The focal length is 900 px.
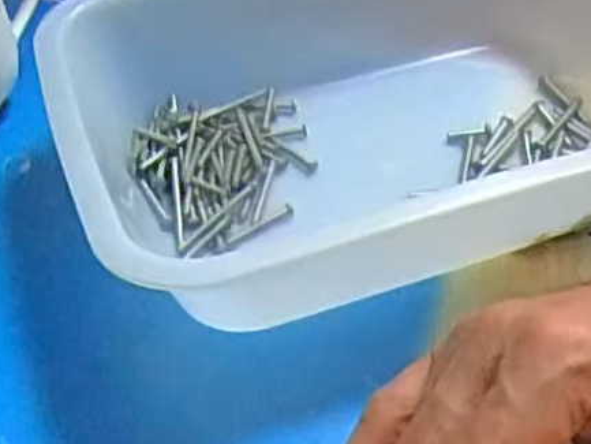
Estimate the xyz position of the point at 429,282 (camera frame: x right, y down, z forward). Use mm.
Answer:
(59, 26, 389)

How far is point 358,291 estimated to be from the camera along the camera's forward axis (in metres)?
0.384

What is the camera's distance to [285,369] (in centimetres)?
36.6

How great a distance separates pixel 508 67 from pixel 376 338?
0.670ft

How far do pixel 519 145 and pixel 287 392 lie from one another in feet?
0.595

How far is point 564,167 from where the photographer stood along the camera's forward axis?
34.4 centimetres

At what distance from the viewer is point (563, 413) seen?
232 mm

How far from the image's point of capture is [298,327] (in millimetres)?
378

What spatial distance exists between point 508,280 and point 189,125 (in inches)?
7.04

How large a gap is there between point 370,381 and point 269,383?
0.041 m

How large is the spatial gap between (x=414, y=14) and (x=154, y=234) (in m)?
0.194

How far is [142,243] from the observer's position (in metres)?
0.417

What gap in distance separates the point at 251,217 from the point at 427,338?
0.340 feet

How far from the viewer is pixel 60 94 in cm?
39.7

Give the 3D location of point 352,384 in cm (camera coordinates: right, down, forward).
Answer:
(2.4, 6.6, 35.9)

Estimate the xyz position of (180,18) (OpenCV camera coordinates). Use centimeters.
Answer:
(-5.8, -10.6, 48.5)

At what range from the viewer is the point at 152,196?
0.440 meters

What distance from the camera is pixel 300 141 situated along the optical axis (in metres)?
0.464
